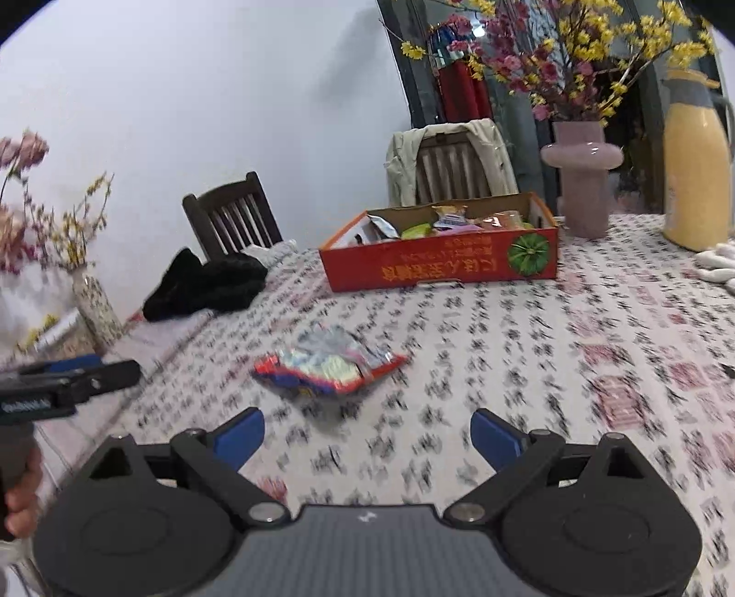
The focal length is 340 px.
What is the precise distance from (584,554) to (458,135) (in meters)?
1.409

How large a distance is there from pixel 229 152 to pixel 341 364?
3.858 ft

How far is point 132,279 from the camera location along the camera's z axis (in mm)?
719

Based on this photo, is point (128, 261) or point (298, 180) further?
point (298, 180)

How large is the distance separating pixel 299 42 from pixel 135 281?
5.431ft

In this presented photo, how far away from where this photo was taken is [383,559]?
1.76 inches

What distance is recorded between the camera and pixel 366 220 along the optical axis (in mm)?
621

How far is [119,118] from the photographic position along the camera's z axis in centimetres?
61.3

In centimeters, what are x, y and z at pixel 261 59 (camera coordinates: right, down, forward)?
(-53.1, -134.3, 122.8)

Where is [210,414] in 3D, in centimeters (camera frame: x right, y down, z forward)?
(-16.4, 8.6, 31.9)

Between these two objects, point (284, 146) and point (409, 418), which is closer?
point (409, 418)

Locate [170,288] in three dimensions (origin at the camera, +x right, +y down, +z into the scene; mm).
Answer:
(-385, -83, 582)

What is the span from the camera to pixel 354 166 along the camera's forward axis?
177.1 cm

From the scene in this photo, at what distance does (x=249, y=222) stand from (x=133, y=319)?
0.619 meters

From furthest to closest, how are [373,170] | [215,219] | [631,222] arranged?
[373,170] > [215,219] > [631,222]

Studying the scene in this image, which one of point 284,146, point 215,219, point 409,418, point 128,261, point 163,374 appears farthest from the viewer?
point 284,146

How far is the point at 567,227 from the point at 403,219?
0.305 m

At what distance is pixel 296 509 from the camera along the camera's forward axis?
0.682ft

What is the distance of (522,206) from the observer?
1.752ft

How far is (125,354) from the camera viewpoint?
48.4 centimetres

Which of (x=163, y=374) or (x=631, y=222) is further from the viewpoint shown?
(x=631, y=222)

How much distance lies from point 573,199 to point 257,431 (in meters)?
0.573

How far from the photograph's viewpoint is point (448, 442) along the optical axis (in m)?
0.229
